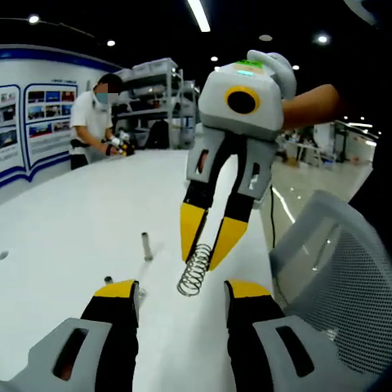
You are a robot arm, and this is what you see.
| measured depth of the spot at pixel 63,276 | 22.2 centimetres. |
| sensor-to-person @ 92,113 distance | 113.4 centimetres. |
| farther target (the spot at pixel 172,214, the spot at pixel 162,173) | The spot at pixel 162,173. |
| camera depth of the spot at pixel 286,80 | 10.7 centimetres. |
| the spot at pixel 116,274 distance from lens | 25.6 centimetres. |
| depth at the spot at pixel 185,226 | 13.9 centimetres. |
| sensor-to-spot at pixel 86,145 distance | 122.7 centimetres. |
